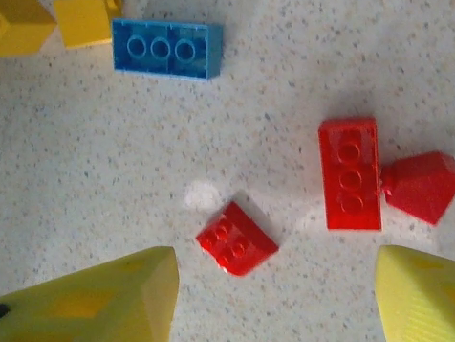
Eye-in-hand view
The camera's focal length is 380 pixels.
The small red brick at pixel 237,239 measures 4.5 cm across.
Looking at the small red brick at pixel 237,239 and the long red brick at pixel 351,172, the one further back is the small red brick.
